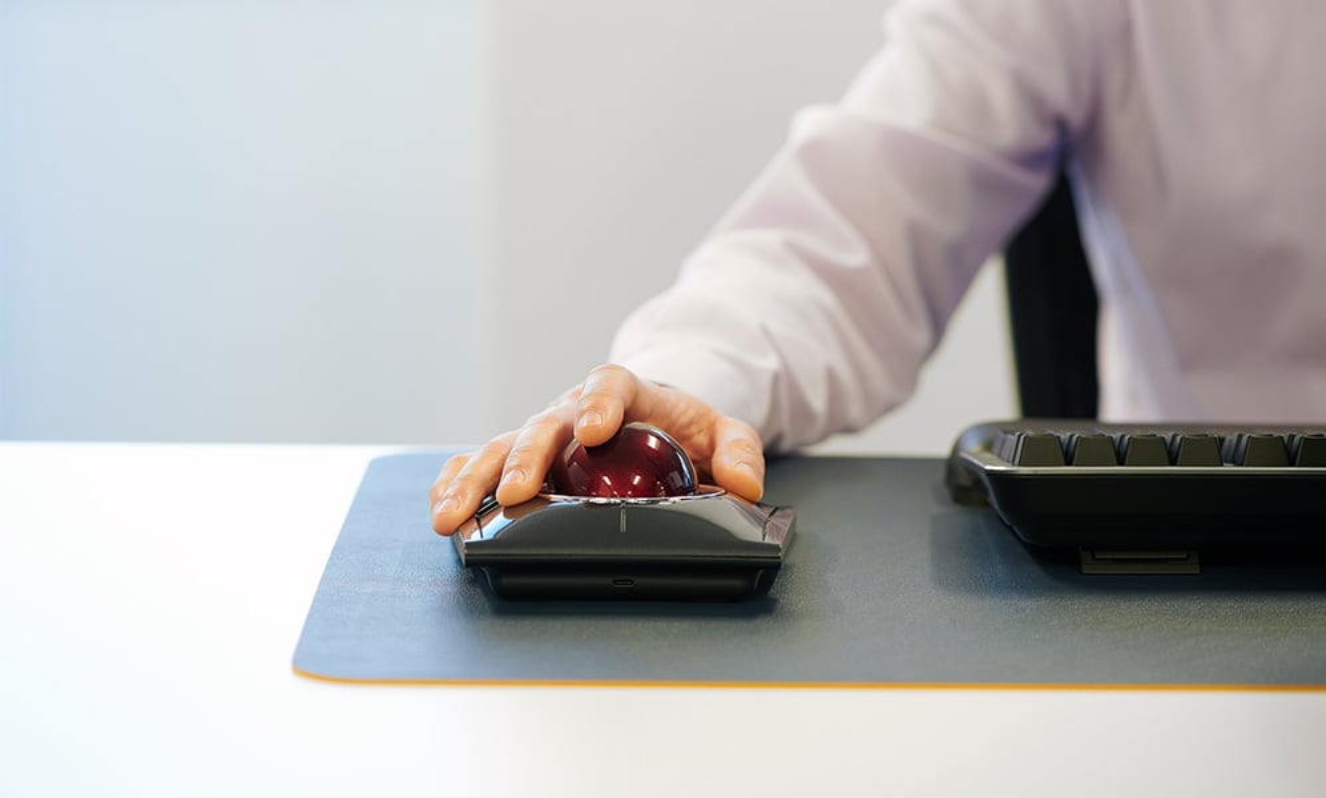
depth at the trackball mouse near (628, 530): 69.4 cm.
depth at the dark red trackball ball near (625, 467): 75.8 cm.
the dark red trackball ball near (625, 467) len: 5.6 cm.
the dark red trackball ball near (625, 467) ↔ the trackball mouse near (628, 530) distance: 6.7 cm.
